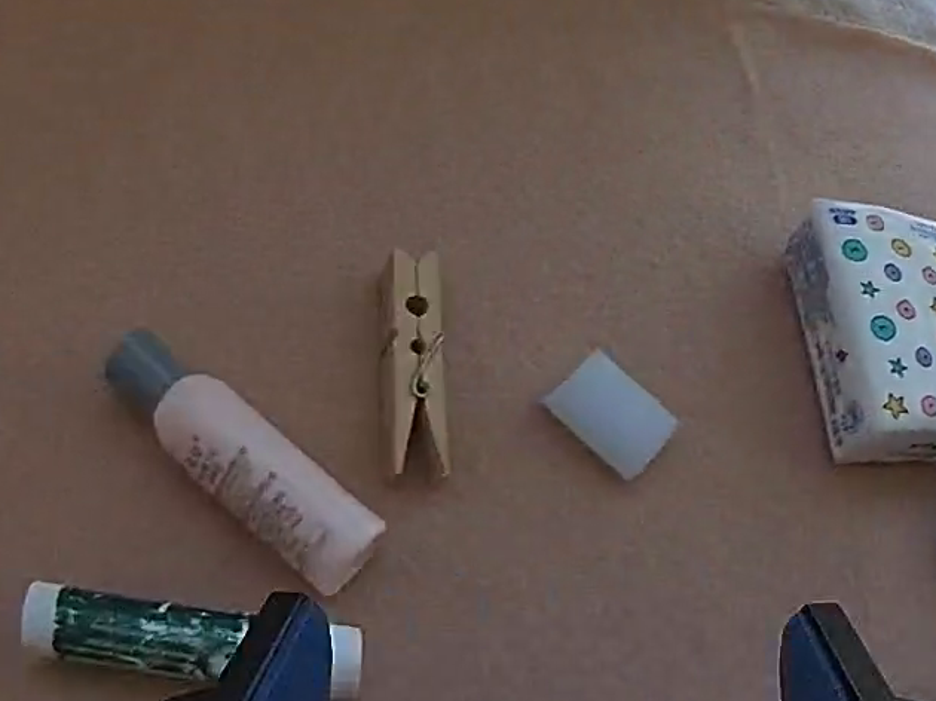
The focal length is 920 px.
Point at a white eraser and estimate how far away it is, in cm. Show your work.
Location: (612, 413)
Endpoints: (569, 376), (656, 457)
Size in pixels = √((656 - 569)² + (457 - 376)²) = 119 px
True size ≈ 2.9 cm
Depth = focal length × true size / size in pixels = 920 × 2.9 / 119 = 22.4 cm
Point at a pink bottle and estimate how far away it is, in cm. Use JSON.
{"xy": [248, 465], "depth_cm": 17.9}
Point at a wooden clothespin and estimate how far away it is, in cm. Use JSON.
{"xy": [415, 364], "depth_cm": 21.1}
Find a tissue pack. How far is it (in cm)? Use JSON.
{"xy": [895, 331], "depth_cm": 24.3}
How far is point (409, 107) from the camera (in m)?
0.259
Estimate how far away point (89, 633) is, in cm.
15.4
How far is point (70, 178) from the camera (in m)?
0.214
